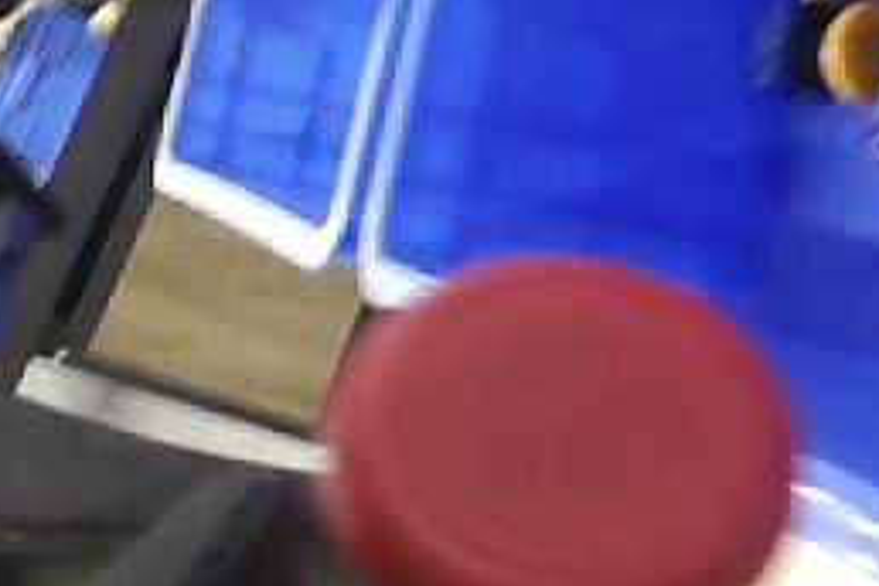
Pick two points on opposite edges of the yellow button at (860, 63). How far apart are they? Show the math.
Actual size ≈ 3.5 cm
Edges: (860, 1), (860, 100)
Size in pixels = 100 - 1 = 99 px
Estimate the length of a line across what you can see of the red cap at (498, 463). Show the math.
Actual size ≈ 3.5 cm
Edges: (335, 463), (792, 463)
Size in pixels = 792 - 335 = 457 px
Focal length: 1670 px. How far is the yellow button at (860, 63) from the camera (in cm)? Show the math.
Distance = focal length × actual size / size in pixels = 1670 × 3.5 / 99 = 59.0 cm
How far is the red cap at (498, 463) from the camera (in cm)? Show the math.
Distance = focal length × actual size / size in pixels = 1670 × 3.5 / 457 = 12.8 cm
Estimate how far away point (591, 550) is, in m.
0.12
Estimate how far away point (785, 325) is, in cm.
64.1
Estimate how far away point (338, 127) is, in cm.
105.5
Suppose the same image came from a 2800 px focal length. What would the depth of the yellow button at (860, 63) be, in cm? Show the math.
Distance = focal length × actual size / size in pixels = 2800 × 3.5 / 99 = 99.0 cm
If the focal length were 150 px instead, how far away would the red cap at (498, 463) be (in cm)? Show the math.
Distance = focal length × actual size / size in pixels = 150 × 3.5 / 457 = 1.1 cm
